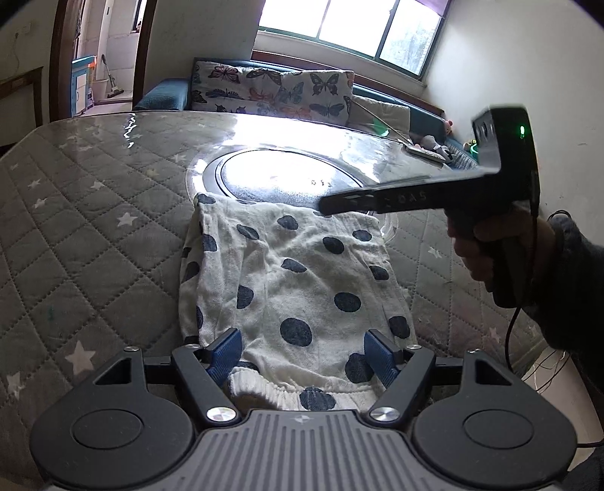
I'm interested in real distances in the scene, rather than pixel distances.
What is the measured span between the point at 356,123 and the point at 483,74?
1.461 m

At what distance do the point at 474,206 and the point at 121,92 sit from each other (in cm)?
438.9

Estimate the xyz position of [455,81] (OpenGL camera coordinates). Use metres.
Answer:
(1.541, 1.882, -2.084)

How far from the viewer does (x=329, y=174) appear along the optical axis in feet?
1.470

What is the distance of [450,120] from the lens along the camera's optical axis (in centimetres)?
224.4

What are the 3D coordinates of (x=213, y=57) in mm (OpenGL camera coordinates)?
(-627, 1456, -1494)

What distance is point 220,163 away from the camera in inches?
15.00

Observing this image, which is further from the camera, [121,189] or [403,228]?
[403,228]

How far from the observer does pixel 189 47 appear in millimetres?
1386

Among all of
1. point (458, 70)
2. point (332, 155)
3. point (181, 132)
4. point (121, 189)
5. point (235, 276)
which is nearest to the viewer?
point (235, 276)

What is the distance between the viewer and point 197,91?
143.5cm

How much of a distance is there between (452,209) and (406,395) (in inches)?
6.32

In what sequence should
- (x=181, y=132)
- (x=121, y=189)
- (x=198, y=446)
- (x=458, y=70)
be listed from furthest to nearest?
(x=458, y=70) → (x=181, y=132) → (x=121, y=189) → (x=198, y=446)

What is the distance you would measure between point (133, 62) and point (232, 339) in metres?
4.285

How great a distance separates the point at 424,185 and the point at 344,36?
2.984 meters

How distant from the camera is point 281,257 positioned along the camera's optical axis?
0.205m

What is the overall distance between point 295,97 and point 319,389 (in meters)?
1.947

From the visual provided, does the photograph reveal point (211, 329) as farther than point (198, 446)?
Yes

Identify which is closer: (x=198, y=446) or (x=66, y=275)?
(x=198, y=446)

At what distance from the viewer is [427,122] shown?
2109mm

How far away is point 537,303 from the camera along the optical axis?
0.203 meters

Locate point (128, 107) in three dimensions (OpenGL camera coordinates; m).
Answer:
(-1.888, 1.718, -2.255)

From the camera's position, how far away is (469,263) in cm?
22.5
